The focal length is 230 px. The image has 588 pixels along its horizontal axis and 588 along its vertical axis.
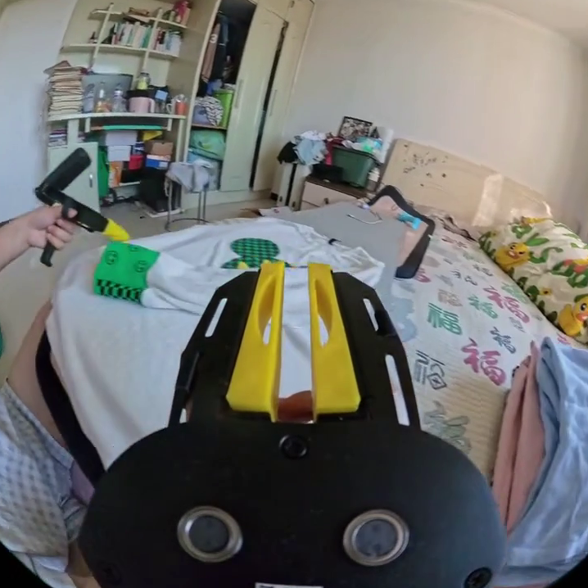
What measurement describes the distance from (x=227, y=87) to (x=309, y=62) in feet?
4.102

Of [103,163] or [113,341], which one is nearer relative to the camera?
[113,341]

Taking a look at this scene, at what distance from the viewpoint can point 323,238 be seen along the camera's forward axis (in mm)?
818

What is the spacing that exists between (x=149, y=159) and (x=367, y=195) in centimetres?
221.4

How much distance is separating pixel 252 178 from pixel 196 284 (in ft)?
9.491

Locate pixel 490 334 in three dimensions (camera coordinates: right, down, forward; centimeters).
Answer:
(54.5, 12.9, 50.0)

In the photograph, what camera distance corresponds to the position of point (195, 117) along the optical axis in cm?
184.4

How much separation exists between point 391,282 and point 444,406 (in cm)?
39.4

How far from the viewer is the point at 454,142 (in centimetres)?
168.5

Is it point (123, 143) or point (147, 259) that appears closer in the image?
point (147, 259)

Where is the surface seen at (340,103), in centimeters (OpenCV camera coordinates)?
(56.6, -229.9, 216.9)

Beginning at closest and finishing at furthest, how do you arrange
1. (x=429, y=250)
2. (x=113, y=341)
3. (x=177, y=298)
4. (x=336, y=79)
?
(x=113, y=341)
(x=177, y=298)
(x=429, y=250)
(x=336, y=79)

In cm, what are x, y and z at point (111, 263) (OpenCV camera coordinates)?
(-33.5, -4.7, 34.4)

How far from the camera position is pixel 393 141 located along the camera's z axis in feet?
6.703

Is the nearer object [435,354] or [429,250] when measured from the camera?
[435,354]

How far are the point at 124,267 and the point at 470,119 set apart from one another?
2.917 m

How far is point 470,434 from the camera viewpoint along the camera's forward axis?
271mm

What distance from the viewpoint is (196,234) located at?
634mm

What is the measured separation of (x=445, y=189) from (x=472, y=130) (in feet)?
2.391

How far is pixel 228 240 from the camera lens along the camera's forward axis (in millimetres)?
642

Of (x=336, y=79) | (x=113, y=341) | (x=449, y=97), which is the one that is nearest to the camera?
(x=113, y=341)

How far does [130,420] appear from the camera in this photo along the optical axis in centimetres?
20.9

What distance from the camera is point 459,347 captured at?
0.449 m
